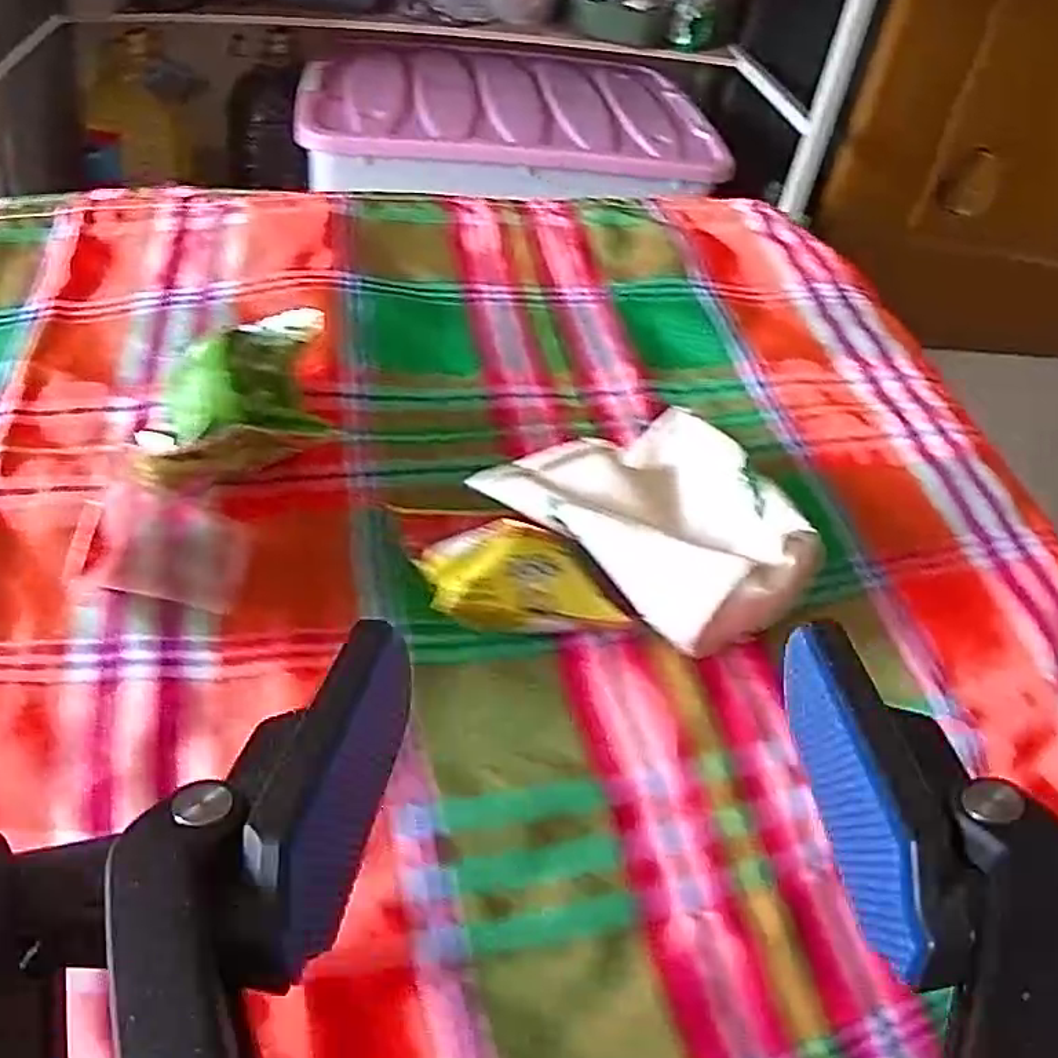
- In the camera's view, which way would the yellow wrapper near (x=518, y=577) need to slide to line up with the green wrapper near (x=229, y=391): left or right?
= left
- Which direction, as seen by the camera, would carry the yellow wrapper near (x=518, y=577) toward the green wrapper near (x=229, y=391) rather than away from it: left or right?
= left
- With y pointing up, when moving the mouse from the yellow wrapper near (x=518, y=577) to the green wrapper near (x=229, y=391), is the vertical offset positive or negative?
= positive
